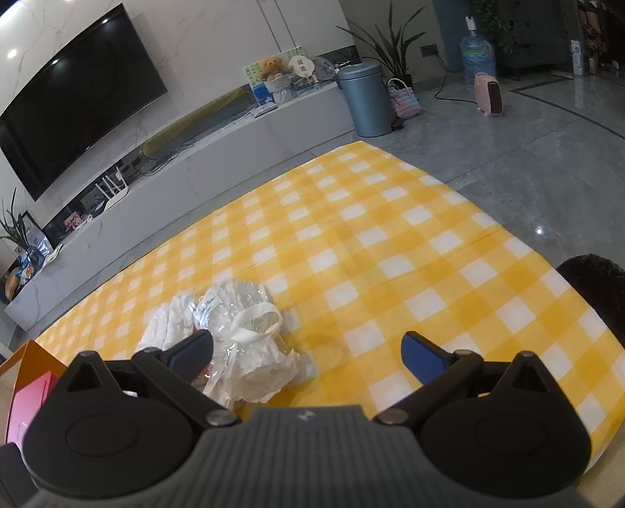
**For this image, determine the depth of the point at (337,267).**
about 290mm

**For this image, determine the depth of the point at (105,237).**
about 1501mm

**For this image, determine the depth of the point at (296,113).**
about 1457mm

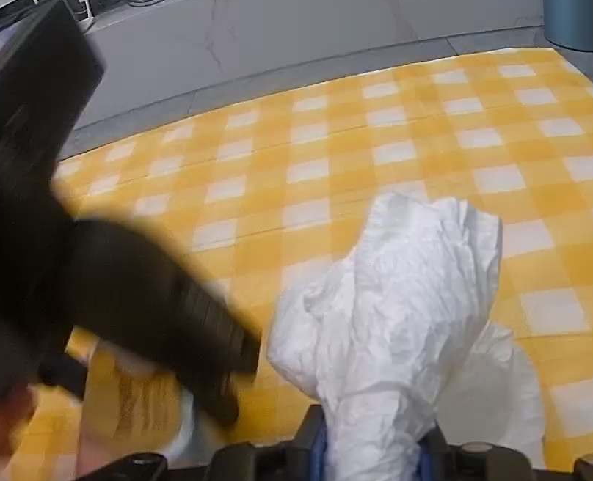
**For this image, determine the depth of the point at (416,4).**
about 1473mm

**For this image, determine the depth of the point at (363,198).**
about 330mm

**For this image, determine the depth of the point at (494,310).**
about 238mm

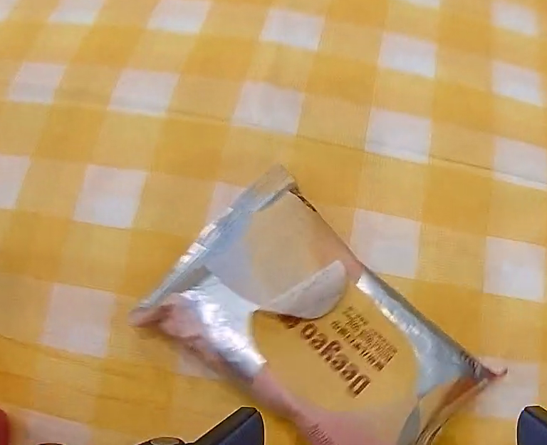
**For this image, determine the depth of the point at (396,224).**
about 216mm

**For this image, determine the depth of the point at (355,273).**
about 203mm

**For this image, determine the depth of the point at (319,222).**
about 211mm

